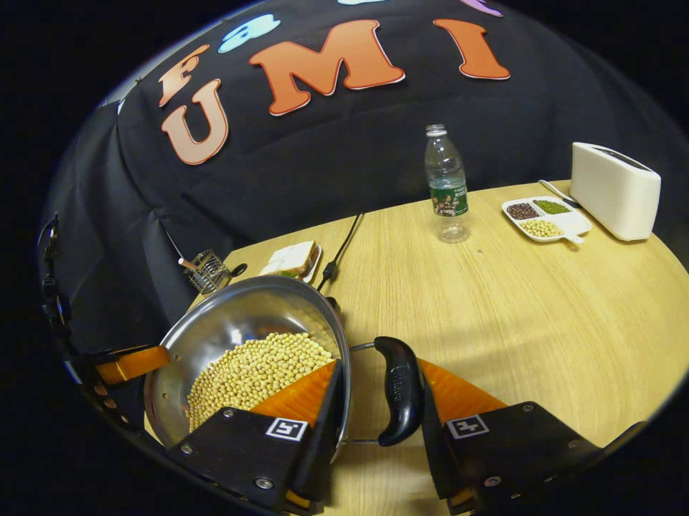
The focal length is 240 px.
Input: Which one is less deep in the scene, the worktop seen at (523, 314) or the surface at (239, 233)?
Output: worktop seen at (523, 314)
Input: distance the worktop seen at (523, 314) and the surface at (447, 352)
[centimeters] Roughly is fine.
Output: 11
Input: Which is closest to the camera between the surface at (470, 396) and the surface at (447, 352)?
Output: surface at (470, 396)
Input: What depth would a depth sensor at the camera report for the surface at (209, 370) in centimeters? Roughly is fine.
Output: 22
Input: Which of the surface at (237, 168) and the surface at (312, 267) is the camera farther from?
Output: surface at (237, 168)
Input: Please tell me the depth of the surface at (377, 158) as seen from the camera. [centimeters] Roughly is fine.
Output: 57
